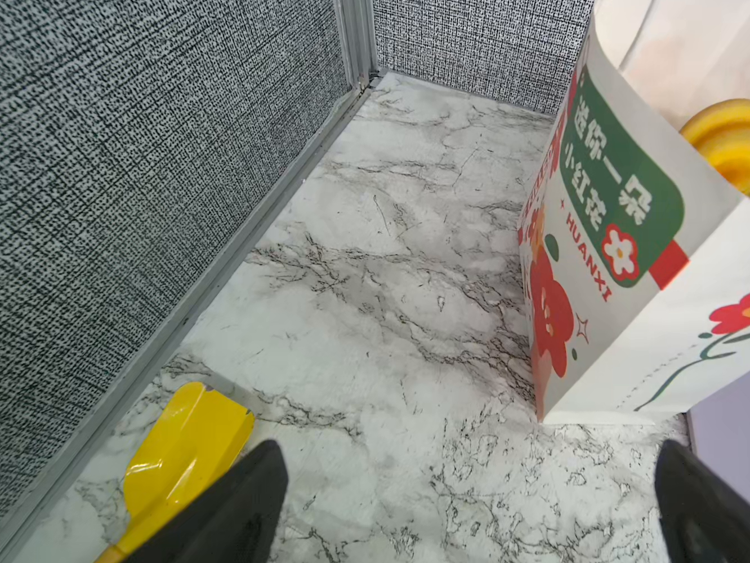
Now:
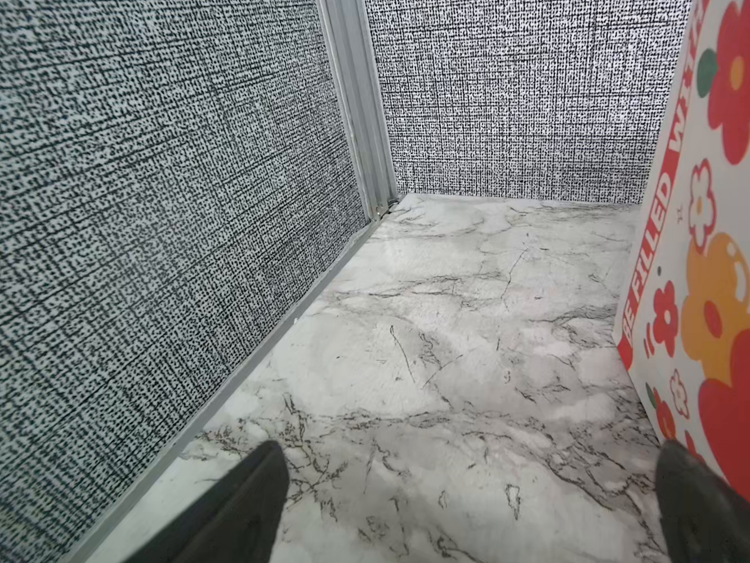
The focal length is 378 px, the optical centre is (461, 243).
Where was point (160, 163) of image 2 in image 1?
[200, 50]
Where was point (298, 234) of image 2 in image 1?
[295, 102]
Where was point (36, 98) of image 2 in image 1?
[123, 6]
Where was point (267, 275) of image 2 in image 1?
[274, 137]
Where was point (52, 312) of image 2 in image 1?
[151, 164]
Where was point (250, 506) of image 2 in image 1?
on the gripper
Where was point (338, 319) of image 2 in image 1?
[336, 184]
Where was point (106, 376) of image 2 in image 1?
[182, 206]
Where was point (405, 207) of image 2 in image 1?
[385, 87]
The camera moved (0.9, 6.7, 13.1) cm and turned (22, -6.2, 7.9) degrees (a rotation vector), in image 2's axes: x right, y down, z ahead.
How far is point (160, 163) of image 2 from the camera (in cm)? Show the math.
Same point in image 1: (200, 50)
Lens distortion: small, but non-square pixels can throw off triangulation
Depth by eye ≈ 27.8 cm
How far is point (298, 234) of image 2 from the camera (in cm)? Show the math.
Same point in image 1: (295, 102)
Lens distortion: small, but non-square pixels can throw off triangulation
Depth by eye ≈ 42.3 cm
